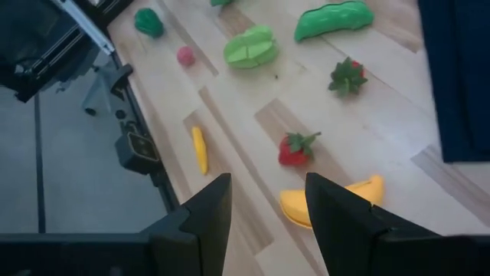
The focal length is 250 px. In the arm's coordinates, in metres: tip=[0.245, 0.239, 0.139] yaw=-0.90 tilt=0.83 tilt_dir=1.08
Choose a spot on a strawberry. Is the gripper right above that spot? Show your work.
Strawberry: pixel (297, 149)
Spot straight below the gripper: (321, 215)
Offset right in the picture ≈ -0.013 m
Offset up in the picture ≈ 0.060 m
Picture right, in the arm's axes = (cos(yaw), sin(yaw)) = (cos(-0.90), sin(-0.90)) = (0.622, -0.783)
Picture up, in the arm's axes = (-sin(yaw), cos(yaw)) = (0.783, 0.622)
Move = offset right × picture right + offset up × picture up = -0.013 × (0.622, -0.783) + 0.060 × (0.783, 0.622) = (0.039, 0.047) m
Goal = tip + move = (0.245, 0.239) + (0.039, 0.047) = (0.284, 0.286) m
Length of the move = √(0.039² + 0.047²) = 0.061 m
Lined up (within 0.02 m)? 0.061 ≥ 0.02, so no
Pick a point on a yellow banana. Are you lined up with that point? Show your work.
Yellow banana: pixel (295, 205)
Spot straight below the gripper: (321, 215)
Offset right in the picture ≈ -0.020 m
Offset up in the picture ≈ 0.007 m
Picture right, in the arm's axes = (cos(yaw), sin(yaw)) = (cos(-0.90), sin(-0.90)) = (0.622, -0.783)
Picture up, in the arm's axes = (-sin(yaw), cos(yaw)) = (0.783, 0.622)
Move = offset right × picture right + offset up × picture up = -0.020 × (0.622, -0.783) + 0.007 × (0.783, 0.622) = (-0.007, 0.020) m
Goal = tip + move = (0.245, 0.239) + (-0.007, 0.020) = (0.238, 0.259) m
Length of the move = √((-0.007)² + 0.020²) = 0.021 m
Lined up (within 0.02 m)? 0.021 ≥ 0.02, so no
